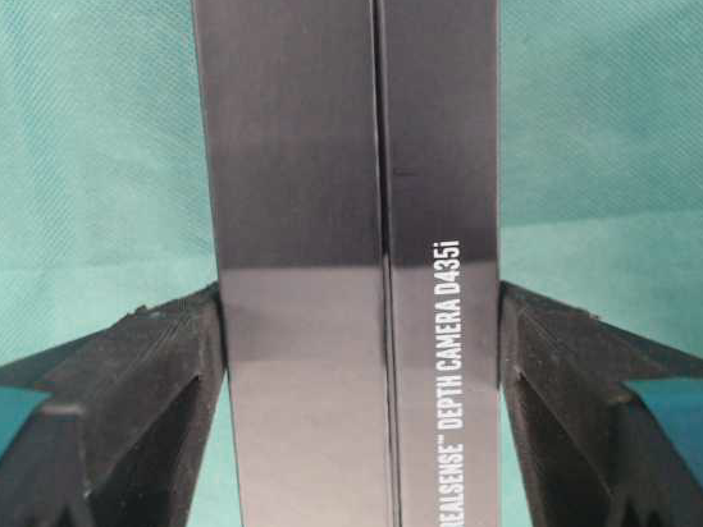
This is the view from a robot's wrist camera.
**Question:** Work out how far the spot at (510, 88) is from the camera's viewpoint. (in mm)
**Answer:** ~234 millimeters

**Question:** Could you work out the distance between the spot at (510, 88) and the spot at (177, 404)? (in mm)
**Answer:** ~145 millimeters

**Question:** Is the spot at (177, 404) at less than 63 millimeters from the camera? Answer yes or no.
**Answer:** no

**Question:** I need to know if the spot at (666, 486) is closer than 200 millimeters to the camera. Answer yes or no.
**Answer:** yes

**Question:** Looking at this photo, what's the depth of the spot at (532, 299)? (in mm)
**Answer:** ~148 millimeters

**Question:** distance camera the spot at (145, 482)
(in mm)
**Answer:** ~129 millimeters

**Question:** Checking: how far is the spot at (532, 299) from the spot at (24, 149)? (in mm)
**Answer:** ~152 millimeters

